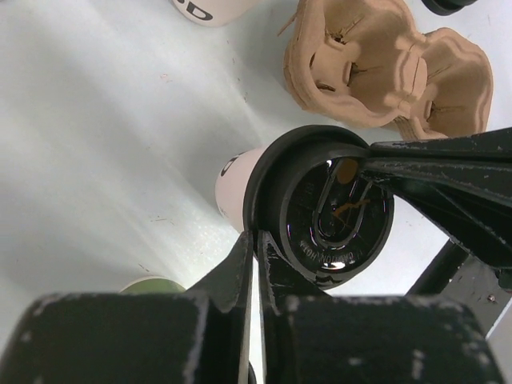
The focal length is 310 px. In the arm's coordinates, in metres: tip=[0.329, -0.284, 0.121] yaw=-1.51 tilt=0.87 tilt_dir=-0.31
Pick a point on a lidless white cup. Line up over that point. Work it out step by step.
Lidless white cup: at (205, 12)
Where the gripper would land: (201, 205)
Error right in the picture ≈ -0.002 m
Error up in the picture ≈ 0.134 m
Picture right, in the arm's axes = (cos(yaw), sin(yaw)) = (cos(-1.51), sin(-1.51)) = (0.061, -0.998)
Picture up, in the arm's axes = (-sin(yaw), cos(yaw)) = (0.998, 0.061)
Move = error right × picture right + error up × picture up = -0.002 × (0.061, -0.998) + 0.134 × (0.998, 0.061) = (0.134, 0.010) m
Goal = tip + move = (0.329, -0.284) + (0.134, 0.010) = (0.463, -0.274) m
Length of the move = √(0.134² + 0.010²) = 0.134 m
Lined up before the move (within 0.02 m)? 0.134 ≥ 0.02, so no
